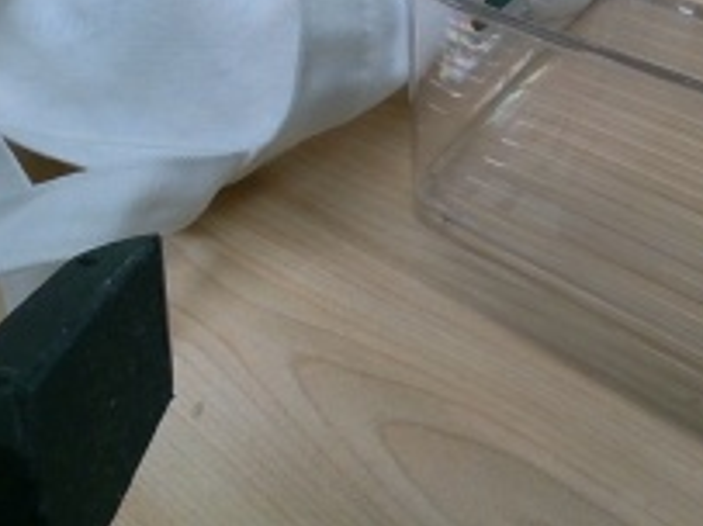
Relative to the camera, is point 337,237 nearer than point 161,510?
no
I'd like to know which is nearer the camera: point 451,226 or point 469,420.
point 469,420
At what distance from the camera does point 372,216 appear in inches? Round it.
about 9 in
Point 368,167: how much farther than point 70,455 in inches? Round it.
about 6 in
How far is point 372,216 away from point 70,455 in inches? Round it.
about 6 in
